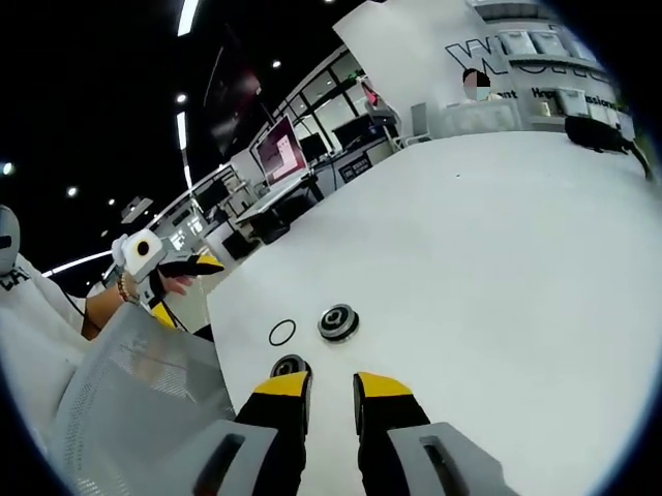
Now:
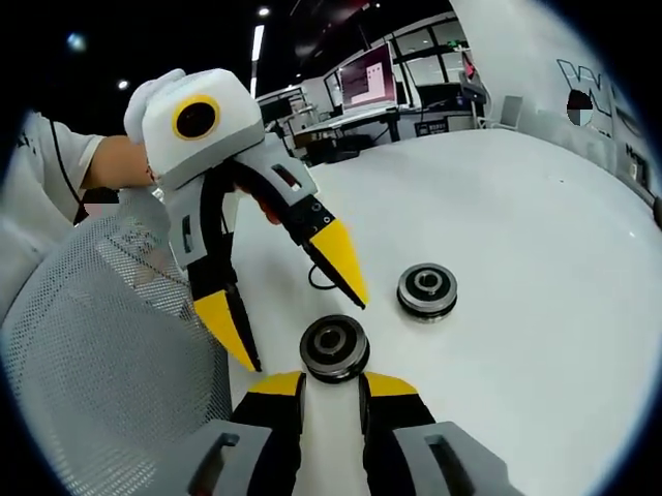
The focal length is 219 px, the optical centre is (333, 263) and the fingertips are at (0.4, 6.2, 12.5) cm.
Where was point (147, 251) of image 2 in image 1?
[149, 348]
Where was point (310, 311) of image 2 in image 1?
[273, 359]
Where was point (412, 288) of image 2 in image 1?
[324, 325]
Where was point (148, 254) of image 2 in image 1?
[149, 350]
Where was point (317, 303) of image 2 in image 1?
[276, 353]
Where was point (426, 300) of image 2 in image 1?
[336, 328]
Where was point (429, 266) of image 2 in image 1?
[337, 306]
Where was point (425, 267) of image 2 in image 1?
[333, 308]
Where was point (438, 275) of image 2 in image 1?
[339, 311]
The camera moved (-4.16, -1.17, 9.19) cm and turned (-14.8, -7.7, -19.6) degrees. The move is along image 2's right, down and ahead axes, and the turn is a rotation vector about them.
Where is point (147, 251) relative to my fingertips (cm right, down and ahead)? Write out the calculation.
Match in image 1: (149, 348)
Lens distortion: too large to triangulate
Depth by eye ≈ 17.7 cm
Right of the camera ≈ -20.5 cm
Down from the camera ≈ -1.3 cm
From the fingertips = (right, down, depth) − fingertips = (-20.5, -1.3, 17.7) − (0.4, 6.2, 12.5) = (-20.9, -7.5, 5.2) cm
Between the fingers? no
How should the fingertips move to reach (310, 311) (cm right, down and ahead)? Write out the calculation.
Match in image 1: (273, 359)
Lens distortion: too large to triangulate
Depth by eye ≈ 17.4 cm
Right of the camera = (x − centre x) × depth ÷ focal length = (310 − 333) × 17.4 ÷ 219 = -1.8 cm
Down from the camera = (y − centre y) × depth ÷ focal length = (311 − 263) × 17.4 ÷ 219 = 3.8 cm
From the fingertips = (right, down, depth) − fingertips = (-1.8, 3.8, 17.4) − (0.4, 6.2, 12.5) = (-2.2, -2.4, 4.9) cm
Between the fingers? no
